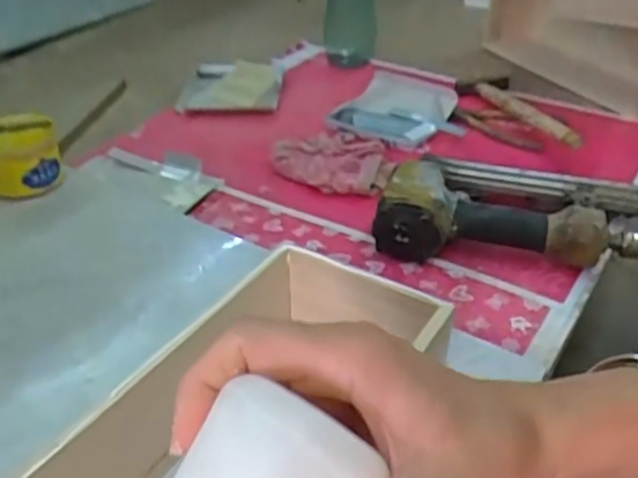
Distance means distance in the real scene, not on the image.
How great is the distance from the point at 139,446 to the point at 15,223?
35.2 cm

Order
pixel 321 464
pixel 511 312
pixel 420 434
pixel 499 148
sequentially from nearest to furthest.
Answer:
pixel 321 464 → pixel 420 434 → pixel 511 312 → pixel 499 148

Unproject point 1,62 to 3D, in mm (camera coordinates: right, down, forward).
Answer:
(-492, -274, 1000)

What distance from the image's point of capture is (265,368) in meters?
0.22

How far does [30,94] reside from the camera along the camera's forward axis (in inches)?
40.45

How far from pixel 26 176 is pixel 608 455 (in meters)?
0.58

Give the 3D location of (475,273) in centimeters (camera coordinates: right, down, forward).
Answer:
(13.7, 3.0, 58.0)

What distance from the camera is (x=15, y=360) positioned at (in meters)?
0.47

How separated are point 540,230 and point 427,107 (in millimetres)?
338

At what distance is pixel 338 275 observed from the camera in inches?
17.00

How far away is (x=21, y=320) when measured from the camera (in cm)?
49.5

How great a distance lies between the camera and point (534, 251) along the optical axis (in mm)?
585

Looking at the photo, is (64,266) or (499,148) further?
(499,148)

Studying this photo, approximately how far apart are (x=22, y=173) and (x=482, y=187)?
45.2 cm

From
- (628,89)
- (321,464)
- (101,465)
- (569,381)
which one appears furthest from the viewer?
(628,89)

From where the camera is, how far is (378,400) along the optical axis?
216 millimetres

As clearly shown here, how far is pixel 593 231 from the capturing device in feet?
1.84

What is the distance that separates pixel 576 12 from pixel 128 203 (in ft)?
1.76

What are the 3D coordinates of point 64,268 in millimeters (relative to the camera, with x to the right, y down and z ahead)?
(-218, 25, 552)

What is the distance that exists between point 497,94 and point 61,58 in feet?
2.34

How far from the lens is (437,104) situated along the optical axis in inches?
33.90

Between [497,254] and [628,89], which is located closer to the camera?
[497,254]

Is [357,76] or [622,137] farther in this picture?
[357,76]
